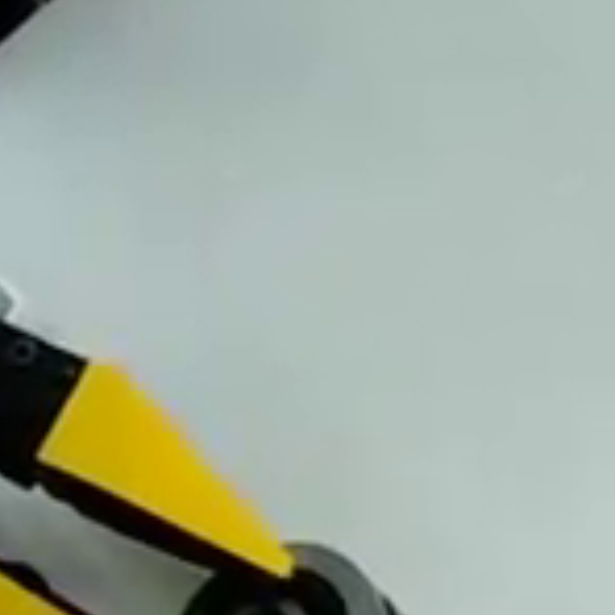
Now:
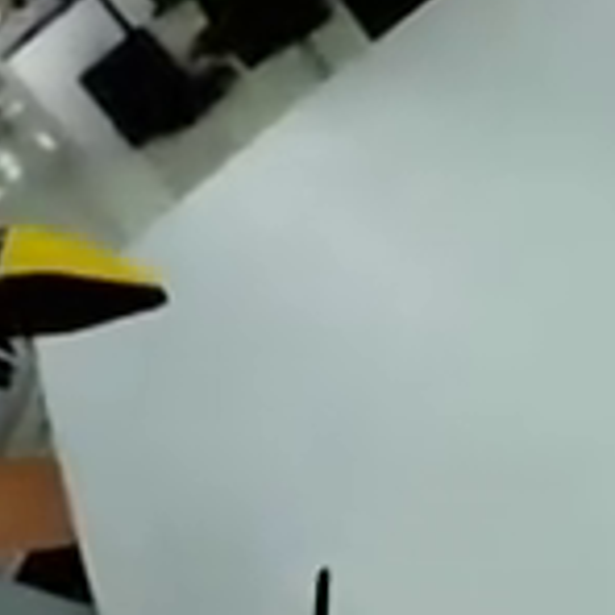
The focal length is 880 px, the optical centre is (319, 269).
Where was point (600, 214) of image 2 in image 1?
[121, 170]
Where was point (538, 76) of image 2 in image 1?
[112, 58]
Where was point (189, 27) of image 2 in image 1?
out of view
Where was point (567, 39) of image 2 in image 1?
[144, 21]
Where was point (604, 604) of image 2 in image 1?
hidden
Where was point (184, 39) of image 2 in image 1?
out of view
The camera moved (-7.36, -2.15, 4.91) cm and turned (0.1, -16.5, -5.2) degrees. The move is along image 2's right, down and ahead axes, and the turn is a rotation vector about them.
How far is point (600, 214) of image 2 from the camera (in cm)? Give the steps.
Match in image 1: (121, 170)
Lens distortion: too large to triangulate
Estimated depth ≈ 29.8 cm
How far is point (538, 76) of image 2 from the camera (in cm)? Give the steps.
Match in image 1: (112, 58)
Lens distortion: too large to triangulate
Estimated depth ≈ 40.9 cm
